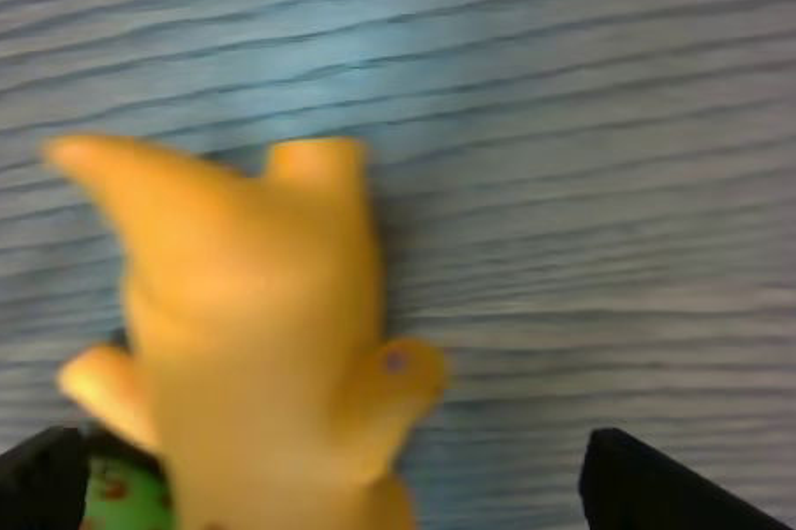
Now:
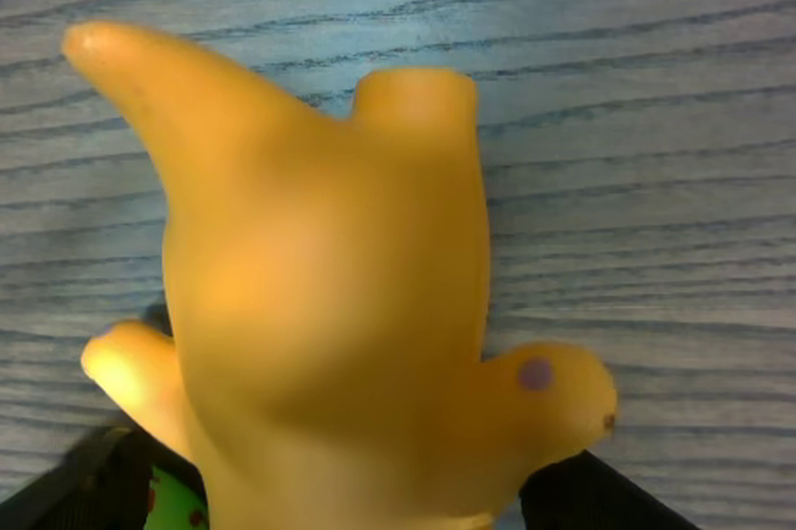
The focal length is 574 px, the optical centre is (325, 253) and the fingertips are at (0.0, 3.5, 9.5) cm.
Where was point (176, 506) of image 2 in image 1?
[144, 492]
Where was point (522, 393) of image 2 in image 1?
[386, 376]
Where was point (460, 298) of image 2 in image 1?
[344, 308]
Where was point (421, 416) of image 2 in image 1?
[319, 395]
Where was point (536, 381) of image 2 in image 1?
[394, 366]
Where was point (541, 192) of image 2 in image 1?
[432, 216]
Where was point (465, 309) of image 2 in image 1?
[349, 316]
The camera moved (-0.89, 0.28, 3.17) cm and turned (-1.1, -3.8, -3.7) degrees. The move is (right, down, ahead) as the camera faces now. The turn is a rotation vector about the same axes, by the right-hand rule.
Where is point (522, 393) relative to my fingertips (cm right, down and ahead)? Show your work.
Same point in image 1: (386, 376)
Lens distortion: small
Corrected for the turn = (386, 376) rotated by (1.1, 3.8, 3.7) degrees = (417, 370)
Parallax in x = 417 - 522 = -105 px
Pixels from centre = 417 - 325 = 92 px
Depth = (focal length * move right - pixels from centre * move ahead) / parallax = (574 * (-0.89) - 92 * 3.17) / (-105) = (-510.86 - 291.64) / (-105) = -802.5 / (-105) = 7.6 cm
Right of the camera = (x - centre x) * depth / focal length = (522 - 325) * 7.6 / 574 = 2.6 cm
Down from the camera = (y - centre y) * depth / focal length = (393 - 253) * 7.6 / 574 = 1.9 cm
From the fingertips = (right, down, depth) - fingertips = (2.6, 1.9, 7.6) - (0.0, 3.5, 9.5) = (2.6, -1.6, -1.9) cm
Would closing now pinch that exact spot? no
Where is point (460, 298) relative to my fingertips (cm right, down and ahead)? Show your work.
Same point in image 1: (344, 308)
Lens distortion: small
Corrected for the turn = (344, 308) rotated by (1.1, 3.8, 3.7) degrees = (379, 299)
Parallax in x = 379 - 460 = -81 px
Pixels from centre = 379 - 325 = 54 px
Depth = (focal length * move right - pixels from centre * move ahead) / parallax = (574 * (-0.89) - 54 * 3.17) / (-81) = (-510.86 - 171.18) / (-81) = -682.04 / (-81) = 8.4 cm
Right of the camera = (x - centre x) * depth / focal length = (460 - 325) * 8.4 / 574 = 2.0 cm
Down from the camera = (y - centre y) * depth / focal length = (298 - 253) * 8.4 / 574 = 0.7 cm
From the fingertips = (right, down, depth) - fingertips = (2.0, 0.7, 8.4) - (0.0, 3.5, 9.5) = (2.0, -2.8, -1.1) cm
Would closing now pinch that exact spot? no
